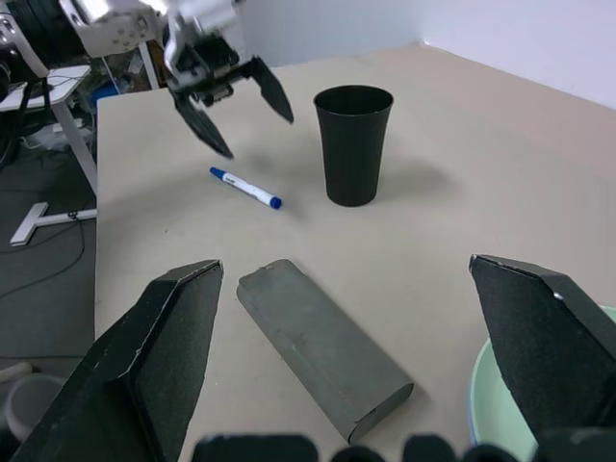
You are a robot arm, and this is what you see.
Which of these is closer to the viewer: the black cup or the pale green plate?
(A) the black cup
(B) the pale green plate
B
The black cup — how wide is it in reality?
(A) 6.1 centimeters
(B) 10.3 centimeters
A
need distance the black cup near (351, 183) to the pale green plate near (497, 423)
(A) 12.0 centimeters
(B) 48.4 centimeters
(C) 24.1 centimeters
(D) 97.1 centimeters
C
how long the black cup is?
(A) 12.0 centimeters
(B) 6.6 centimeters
A
